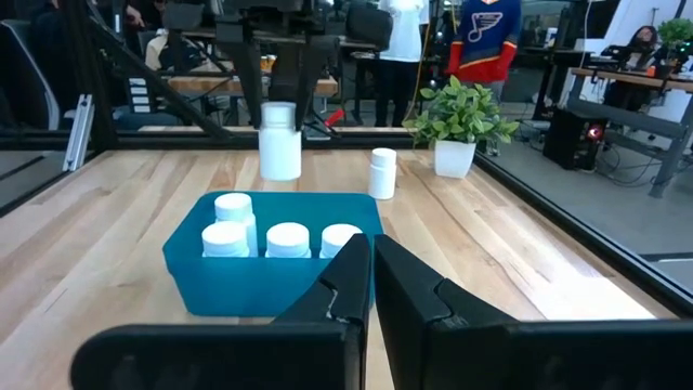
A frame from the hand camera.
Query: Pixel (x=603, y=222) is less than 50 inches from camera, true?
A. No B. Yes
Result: A
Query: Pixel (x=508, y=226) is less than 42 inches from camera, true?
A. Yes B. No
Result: A
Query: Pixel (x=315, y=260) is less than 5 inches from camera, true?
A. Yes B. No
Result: B
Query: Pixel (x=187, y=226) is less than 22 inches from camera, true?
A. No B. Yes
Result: B
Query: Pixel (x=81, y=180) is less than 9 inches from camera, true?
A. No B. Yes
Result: A
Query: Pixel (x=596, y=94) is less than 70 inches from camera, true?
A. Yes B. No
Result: B
